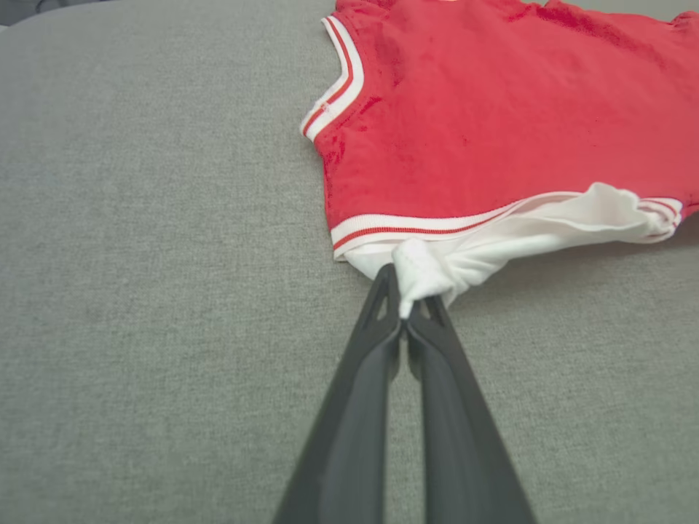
Question: Depth to point (556, 321), please.
Answer: 15.8 cm.

Question: Depth to point (663, 493), please.
Answer: 12.3 cm.

Question: Depth to point (287, 368), please.
Answer: 14.9 cm.

Question: Depth to point (231, 253), please.
Answer: 17.3 cm.

Question: Depth to point (121, 442), please.
Answer: 13.9 cm.

Question: Depth to point (557, 307), please.
Answer: 16.2 cm.

Question: Guess how far point (100, 151) is from the lens.
Answer: 20.7 cm.

